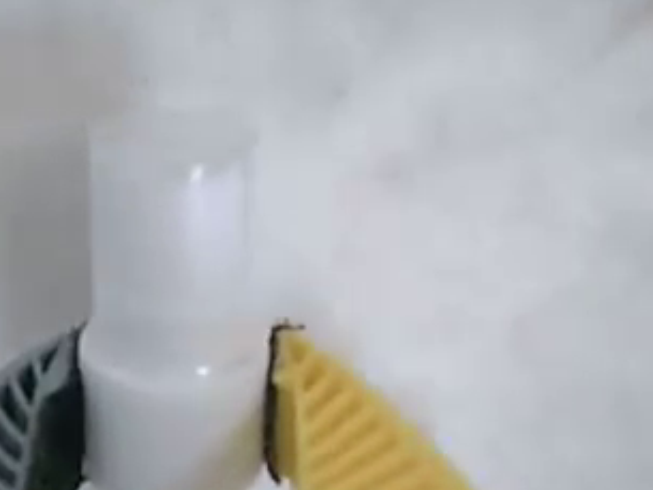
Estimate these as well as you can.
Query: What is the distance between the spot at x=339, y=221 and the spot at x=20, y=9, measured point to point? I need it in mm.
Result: 51 mm
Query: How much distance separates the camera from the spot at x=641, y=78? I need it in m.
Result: 0.136 m
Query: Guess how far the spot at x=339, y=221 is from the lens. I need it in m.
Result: 0.135 m
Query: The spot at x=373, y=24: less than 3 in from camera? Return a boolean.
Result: false
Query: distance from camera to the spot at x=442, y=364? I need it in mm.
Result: 144 mm
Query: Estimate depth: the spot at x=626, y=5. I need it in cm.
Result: 13.3 cm
